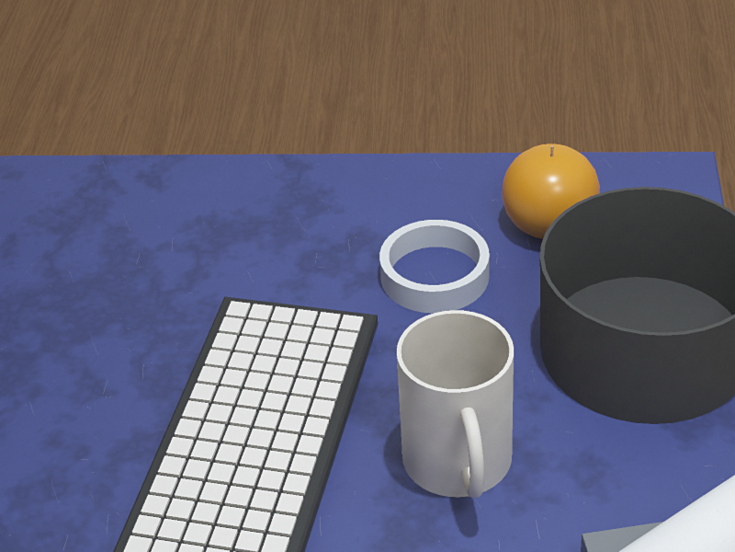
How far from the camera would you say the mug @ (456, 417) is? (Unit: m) 1.07 m.
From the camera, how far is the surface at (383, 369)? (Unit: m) 1.22 m.
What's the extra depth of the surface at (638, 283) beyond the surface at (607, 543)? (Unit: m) 0.23 m.
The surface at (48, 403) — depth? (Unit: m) 1.21 m.
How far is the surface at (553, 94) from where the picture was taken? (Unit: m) 2.81 m.
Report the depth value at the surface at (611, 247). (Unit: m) 1.26 m.
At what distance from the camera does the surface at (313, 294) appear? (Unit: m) 1.29 m.
